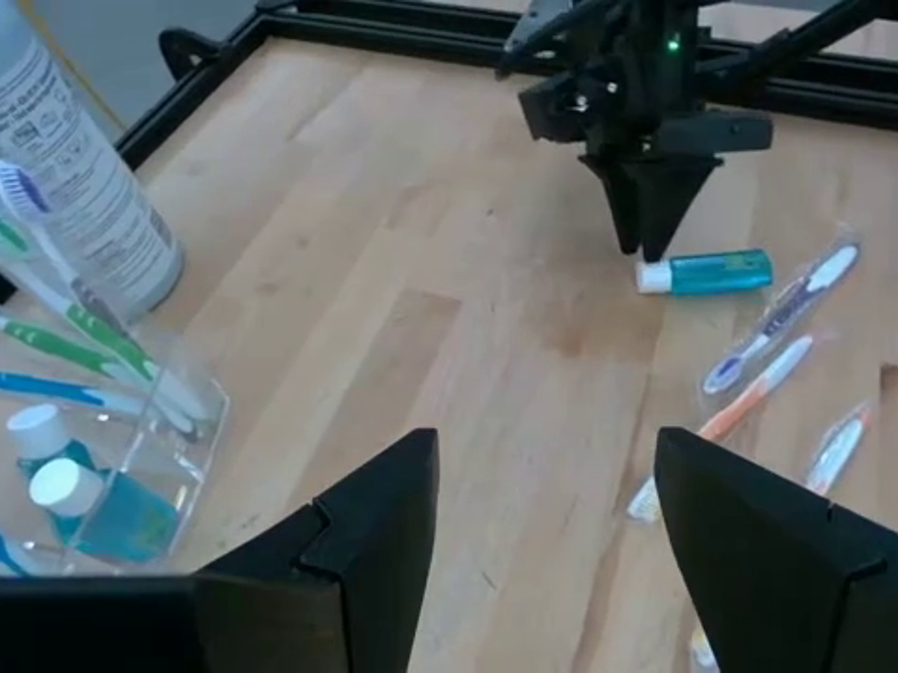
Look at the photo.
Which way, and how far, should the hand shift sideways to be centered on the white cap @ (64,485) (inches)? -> left: 8.3 inches
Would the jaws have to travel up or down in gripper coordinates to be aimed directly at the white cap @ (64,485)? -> down
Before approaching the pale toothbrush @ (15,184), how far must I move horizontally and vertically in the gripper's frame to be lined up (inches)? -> left: 9.3 inches / up: 1.1 inches
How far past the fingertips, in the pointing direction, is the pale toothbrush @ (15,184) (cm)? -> 19.7 centimetres
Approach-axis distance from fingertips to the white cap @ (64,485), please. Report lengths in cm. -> 14.6 centimetres
